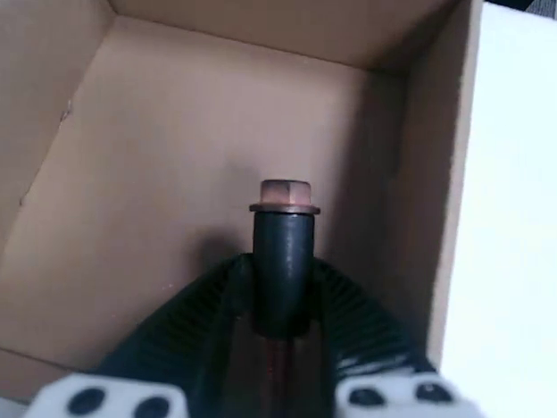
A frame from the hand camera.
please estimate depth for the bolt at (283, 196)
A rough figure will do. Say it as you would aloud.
five inches

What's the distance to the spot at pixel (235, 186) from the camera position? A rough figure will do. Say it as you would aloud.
seven inches

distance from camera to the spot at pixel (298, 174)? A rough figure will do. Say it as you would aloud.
seven inches

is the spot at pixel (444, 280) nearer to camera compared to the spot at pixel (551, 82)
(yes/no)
yes

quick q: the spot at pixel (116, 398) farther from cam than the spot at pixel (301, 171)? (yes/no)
no

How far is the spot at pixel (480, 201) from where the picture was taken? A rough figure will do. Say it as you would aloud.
six inches

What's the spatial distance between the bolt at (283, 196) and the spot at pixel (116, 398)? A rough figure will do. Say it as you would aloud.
three inches

